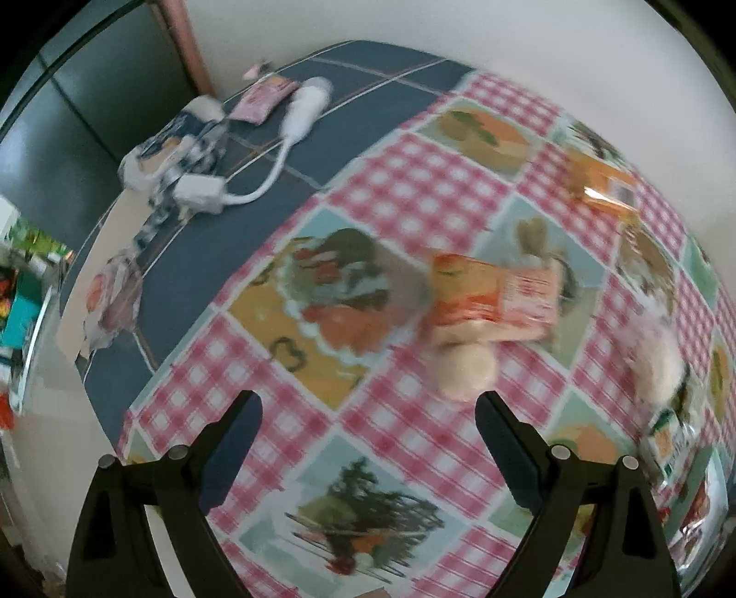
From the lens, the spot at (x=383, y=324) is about 191 mm away.
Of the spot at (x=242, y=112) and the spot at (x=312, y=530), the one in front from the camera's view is the spot at (x=312, y=530).
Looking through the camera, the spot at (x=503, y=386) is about 174 mm away.
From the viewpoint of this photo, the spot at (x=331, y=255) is 209 mm away.
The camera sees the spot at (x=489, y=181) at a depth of 225 mm.
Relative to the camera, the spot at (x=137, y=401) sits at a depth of 175 mm.
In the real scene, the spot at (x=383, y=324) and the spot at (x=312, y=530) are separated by 153 mm, point to point.
